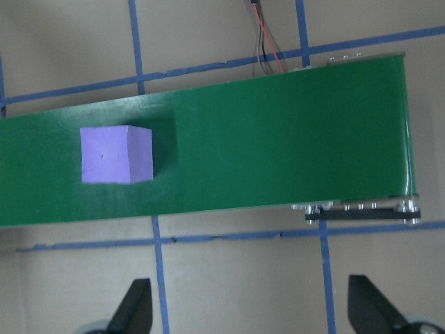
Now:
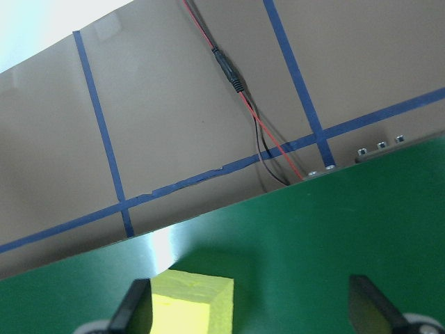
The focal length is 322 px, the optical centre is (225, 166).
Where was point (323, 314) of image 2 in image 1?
[279, 164]
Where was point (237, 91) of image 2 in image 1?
[251, 2]
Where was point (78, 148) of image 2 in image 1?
[107, 24]
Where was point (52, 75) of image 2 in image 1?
out of view
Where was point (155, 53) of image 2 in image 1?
out of view
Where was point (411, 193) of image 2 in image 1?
[355, 93]
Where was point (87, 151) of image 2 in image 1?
[115, 27]
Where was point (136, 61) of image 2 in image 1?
out of view
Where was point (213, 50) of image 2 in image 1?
out of view
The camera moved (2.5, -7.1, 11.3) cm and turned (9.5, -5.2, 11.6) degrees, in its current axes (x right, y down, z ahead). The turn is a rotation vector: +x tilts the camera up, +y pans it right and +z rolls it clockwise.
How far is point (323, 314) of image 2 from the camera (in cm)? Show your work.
Same point in image 1: (279, 164)
Lens distortion: small
Corrected for the turn = (279, 164) rotated by (-9.5, 5.2, -11.6) degrees = (314, 204)
Disparity in y = 204 - 314 = -110 px
Pixels from centre = 204 - 166 = 38 px
Depth = (focal length · move down - pixels from centre · move ahead) / disparity = (322 · (-7.1) - 38 · 11.3) / (-110) = (-2286.2 - 429.4) / (-110) = -2715.6 / (-110) = 24.7 cm
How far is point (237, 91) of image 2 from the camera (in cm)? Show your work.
Same point in image 1: (251, 2)
Lens distortion: small
Corrected for the turn = (251, 2) rotated by (-9.5, 5.2, -11.6) degrees = (251, 59)
Disparity in y = 59 - 91 = -32 px
Pixels from centre = 59 - 166 = -107 px
Depth = (focal length · move down - pixels from centre · move ahead) / disparity = (322 · (-7.1) - (-107) · 11.3) / (-32) = (-2286.2 - (-1209.1)) / (-32) = -1077.1 / (-32) = 33.7 cm
